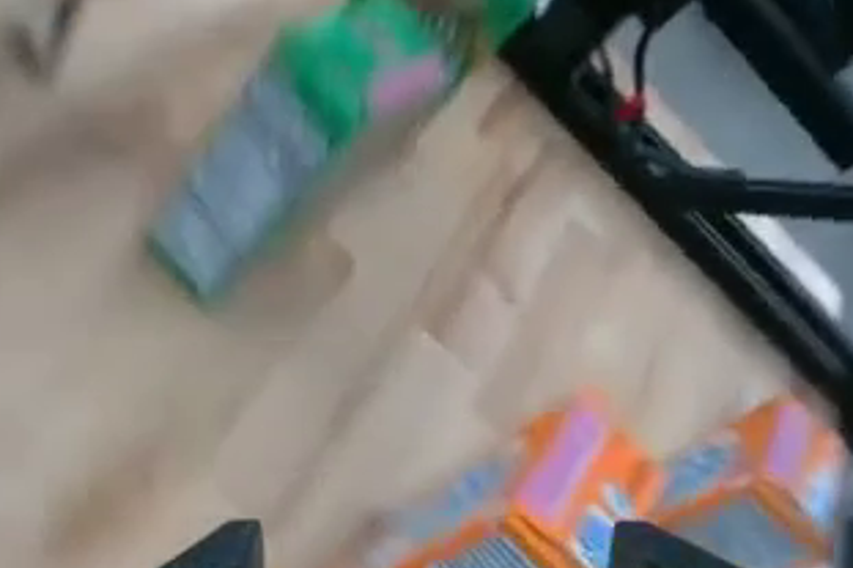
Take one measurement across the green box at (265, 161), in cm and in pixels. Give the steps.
True size ≈ 13.9 cm
Opposite edges: (164, 263), (416, 11)
Apparent size = √((416 - 164)² + (263 - 11)²) = 356 px
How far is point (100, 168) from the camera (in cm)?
37.5
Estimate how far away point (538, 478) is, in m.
0.259
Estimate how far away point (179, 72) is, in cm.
43.3
